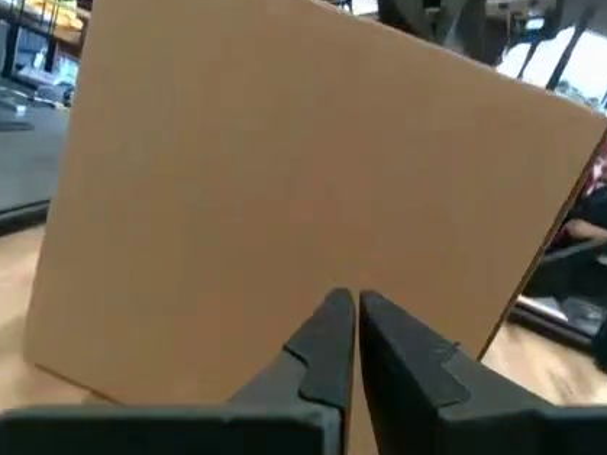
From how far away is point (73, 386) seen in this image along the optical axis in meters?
0.30

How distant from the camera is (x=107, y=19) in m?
0.23

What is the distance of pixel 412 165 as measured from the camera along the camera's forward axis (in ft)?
0.74

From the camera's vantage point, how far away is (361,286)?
24.3 centimetres

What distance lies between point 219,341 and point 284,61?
155mm

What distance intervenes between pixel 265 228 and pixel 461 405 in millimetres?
194

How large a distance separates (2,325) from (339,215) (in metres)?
0.29

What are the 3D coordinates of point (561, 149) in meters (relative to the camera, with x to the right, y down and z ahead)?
(0.118, -0.035, 0.211)

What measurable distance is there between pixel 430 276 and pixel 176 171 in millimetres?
142

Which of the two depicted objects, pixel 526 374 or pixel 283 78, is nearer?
pixel 283 78

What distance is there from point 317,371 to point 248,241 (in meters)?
0.19

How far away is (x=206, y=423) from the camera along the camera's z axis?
0.03 m

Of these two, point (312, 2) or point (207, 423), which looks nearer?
point (207, 423)

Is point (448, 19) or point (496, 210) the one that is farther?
point (448, 19)

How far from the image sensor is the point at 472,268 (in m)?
0.23

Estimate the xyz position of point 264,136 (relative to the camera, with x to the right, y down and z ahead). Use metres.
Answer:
(-0.019, -0.045, 0.234)

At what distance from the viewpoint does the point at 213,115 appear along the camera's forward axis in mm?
236

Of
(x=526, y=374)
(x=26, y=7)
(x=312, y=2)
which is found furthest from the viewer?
(x=26, y=7)

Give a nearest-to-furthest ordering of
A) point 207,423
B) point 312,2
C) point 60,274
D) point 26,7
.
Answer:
1. point 207,423
2. point 312,2
3. point 60,274
4. point 26,7

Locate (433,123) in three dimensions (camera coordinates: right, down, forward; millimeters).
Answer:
(61, -48, 218)

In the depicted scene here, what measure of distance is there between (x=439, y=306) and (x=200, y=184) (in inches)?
5.43

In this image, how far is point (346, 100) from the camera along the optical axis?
0.731 feet

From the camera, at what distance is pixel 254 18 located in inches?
8.67
